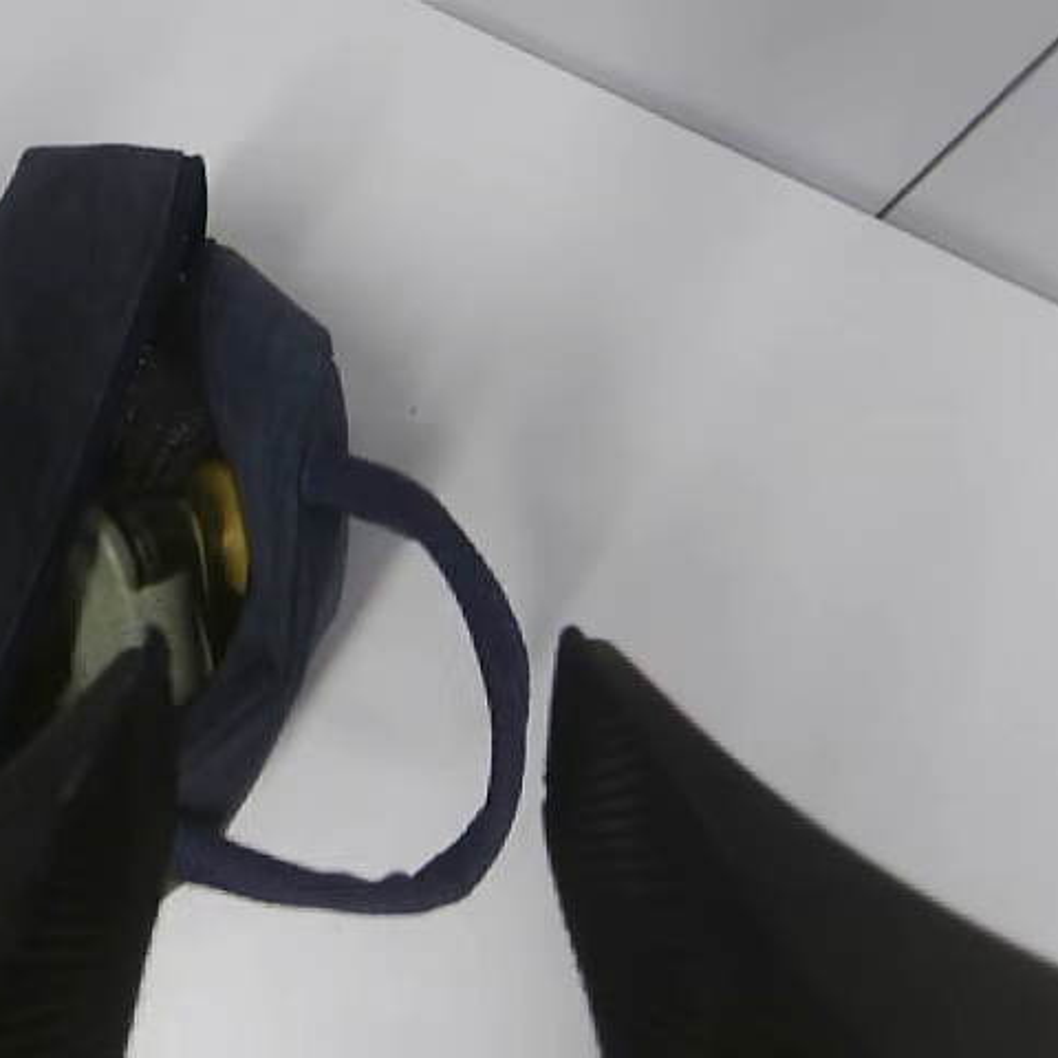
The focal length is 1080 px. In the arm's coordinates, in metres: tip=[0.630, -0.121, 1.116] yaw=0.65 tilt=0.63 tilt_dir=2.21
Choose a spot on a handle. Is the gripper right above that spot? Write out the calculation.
Handle: pixel (375, 494)
Going straight down, the gripper lands at: (339, 713)
Offset right in the image ≈ 0.008 m
Offset up in the image ≈ 0.053 m
Image right, in the arm's axes = (cos(yaw), sin(yaw)) = (cos(0.65), sin(0.65)) = (0.796, 0.605)
Image up, in the arm's axes = (-sin(yaw), cos(yaw)) = (-0.605, 0.796)
Move = offset right × image right + offset up × image up = 0.008 × (0.796, 0.605) + 0.053 × (-0.605, 0.796) = (-0.026, 0.047) m
New position = tip + move = (0.630, -0.121) + (-0.026, 0.047) = (0.604, -0.074) m
Distance to move = √((-0.026)² + 0.047²) = 0.054 m
Lined up (within 0.02 m)? 0.054 ≥ 0.02, so no
